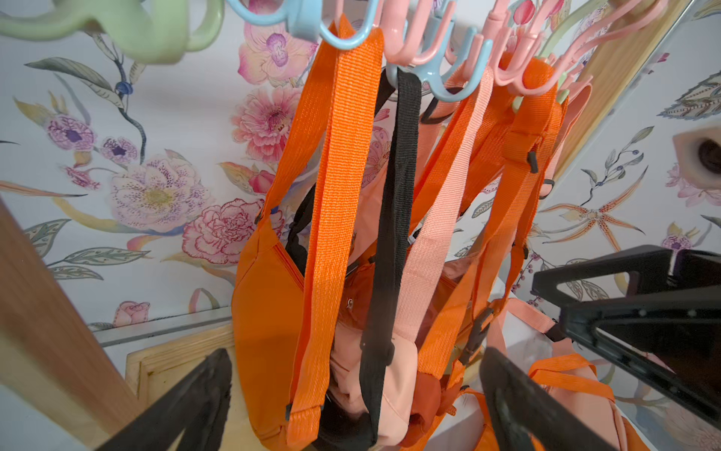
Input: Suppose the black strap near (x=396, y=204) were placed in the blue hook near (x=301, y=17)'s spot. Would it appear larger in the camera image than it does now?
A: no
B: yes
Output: B
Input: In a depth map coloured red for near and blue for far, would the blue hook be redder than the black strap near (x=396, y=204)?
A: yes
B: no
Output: A
